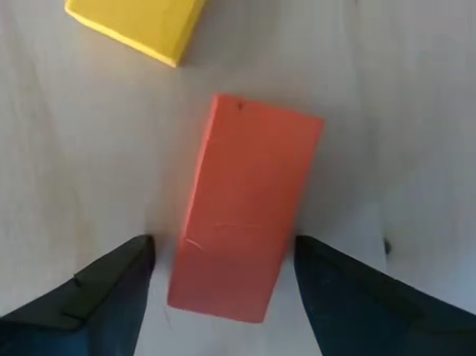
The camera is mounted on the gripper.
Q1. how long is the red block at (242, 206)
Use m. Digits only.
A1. 0.059

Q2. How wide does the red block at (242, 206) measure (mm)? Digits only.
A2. 28

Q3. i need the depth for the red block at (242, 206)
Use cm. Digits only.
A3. 9.0

